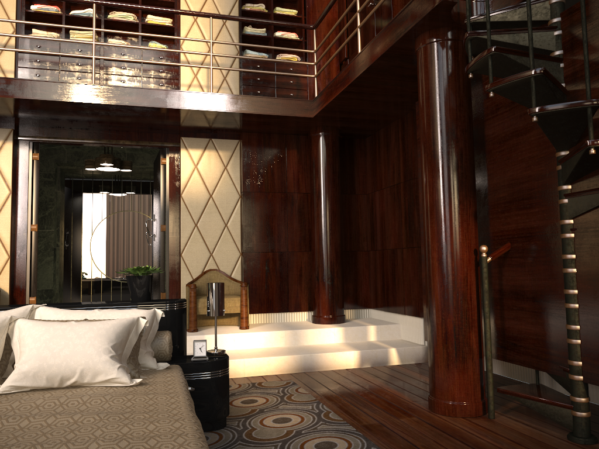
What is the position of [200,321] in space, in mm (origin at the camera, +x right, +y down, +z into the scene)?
(-946, 924, 4951)

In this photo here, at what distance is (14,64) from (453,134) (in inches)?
161

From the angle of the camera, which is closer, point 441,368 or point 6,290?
point 441,368

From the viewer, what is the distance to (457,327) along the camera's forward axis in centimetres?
287

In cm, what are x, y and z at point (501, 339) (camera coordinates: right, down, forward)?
(116, 66, 298)

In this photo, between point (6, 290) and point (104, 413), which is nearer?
point (104, 413)

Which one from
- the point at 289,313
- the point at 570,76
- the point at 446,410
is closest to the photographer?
the point at 570,76

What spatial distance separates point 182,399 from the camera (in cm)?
185

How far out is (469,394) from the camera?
2846mm

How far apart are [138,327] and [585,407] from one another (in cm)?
209

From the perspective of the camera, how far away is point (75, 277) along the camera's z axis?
6557 mm

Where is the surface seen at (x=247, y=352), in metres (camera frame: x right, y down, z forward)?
(-0.43, 1.05, 4.28)

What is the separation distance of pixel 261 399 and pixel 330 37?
13.4 feet

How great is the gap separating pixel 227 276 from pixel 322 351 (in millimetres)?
1326

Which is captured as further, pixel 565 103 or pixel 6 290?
pixel 6 290

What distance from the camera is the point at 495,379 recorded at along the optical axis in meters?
3.75

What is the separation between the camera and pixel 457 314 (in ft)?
9.45

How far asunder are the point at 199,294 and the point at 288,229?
1.11 metres

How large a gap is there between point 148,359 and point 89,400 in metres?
0.61

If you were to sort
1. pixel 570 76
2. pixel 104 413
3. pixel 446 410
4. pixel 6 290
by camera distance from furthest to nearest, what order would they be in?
pixel 6 290 → pixel 446 410 → pixel 570 76 → pixel 104 413

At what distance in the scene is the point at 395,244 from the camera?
4.94m

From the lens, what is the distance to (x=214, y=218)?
519cm

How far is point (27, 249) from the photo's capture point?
4835mm
